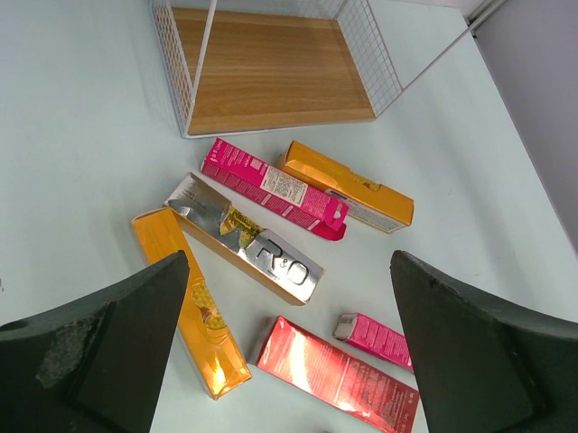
the orange carton located at (191, 316) offset from gripper (L/R):
left 9.2 centimeters
the orange carton located at (191, 316) forward separation from the fingertips along the tool axis:
5.8 centimeters
